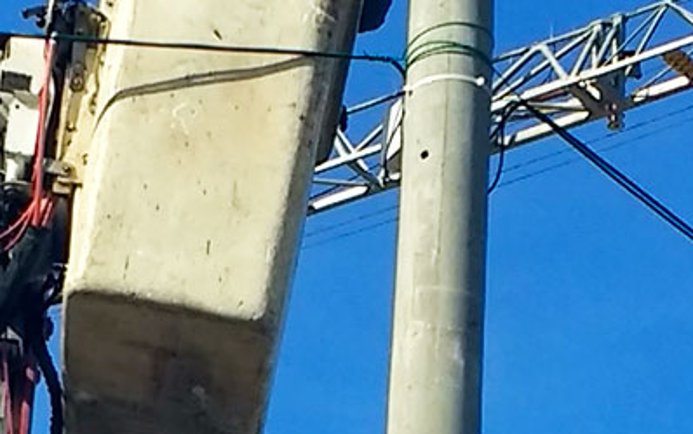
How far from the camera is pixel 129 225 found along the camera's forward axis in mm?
5054

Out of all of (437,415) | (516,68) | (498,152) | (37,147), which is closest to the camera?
(437,415)

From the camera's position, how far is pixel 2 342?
20.0 feet

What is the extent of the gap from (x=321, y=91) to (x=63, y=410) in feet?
3.02

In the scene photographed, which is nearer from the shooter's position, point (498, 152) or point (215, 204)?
point (215, 204)

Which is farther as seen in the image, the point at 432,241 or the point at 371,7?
the point at 371,7

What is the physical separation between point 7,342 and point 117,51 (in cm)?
114

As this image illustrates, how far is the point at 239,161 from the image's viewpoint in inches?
201

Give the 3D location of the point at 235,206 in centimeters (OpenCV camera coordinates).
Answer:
(-21, -2, 507)

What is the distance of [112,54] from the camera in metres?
5.26

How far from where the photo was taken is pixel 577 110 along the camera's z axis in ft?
84.2

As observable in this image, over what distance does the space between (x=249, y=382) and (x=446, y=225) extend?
0.77m

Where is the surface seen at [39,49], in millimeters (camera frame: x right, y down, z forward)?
(-702, -381, 5986)

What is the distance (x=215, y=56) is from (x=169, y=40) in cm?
10

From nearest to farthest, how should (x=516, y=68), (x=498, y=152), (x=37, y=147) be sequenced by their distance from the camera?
(x=37, y=147)
(x=498, y=152)
(x=516, y=68)

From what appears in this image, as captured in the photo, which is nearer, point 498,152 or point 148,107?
point 148,107

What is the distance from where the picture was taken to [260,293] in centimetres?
505

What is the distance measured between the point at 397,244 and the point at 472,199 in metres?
0.16

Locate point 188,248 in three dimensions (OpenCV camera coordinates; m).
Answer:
(-0.30, 0.06, 5.04)

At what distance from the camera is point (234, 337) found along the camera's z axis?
5.05 meters

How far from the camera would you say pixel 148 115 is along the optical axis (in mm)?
5142

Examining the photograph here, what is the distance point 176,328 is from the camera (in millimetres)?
5061

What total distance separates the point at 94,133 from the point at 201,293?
1.52 feet
